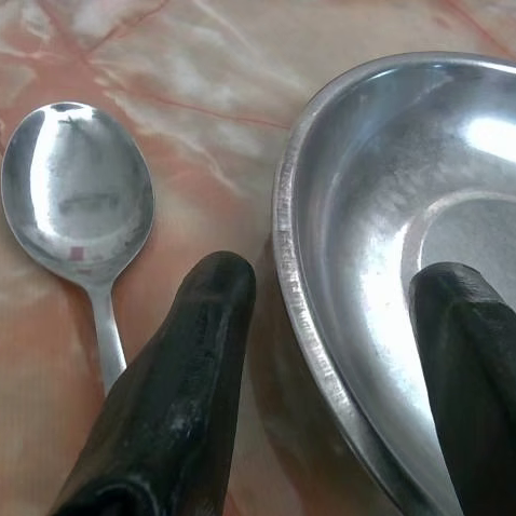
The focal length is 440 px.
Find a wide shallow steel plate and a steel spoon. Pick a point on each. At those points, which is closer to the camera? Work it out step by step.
Wide shallow steel plate: at (461, 247), depth ≈ 15.5 cm
Steel spoon: at (78, 212), depth ≈ 11.4 cm
Depths: 11.4 < 15.5
Closer: steel spoon
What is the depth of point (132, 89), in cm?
16.6
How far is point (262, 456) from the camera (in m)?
0.106
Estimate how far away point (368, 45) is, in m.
0.222
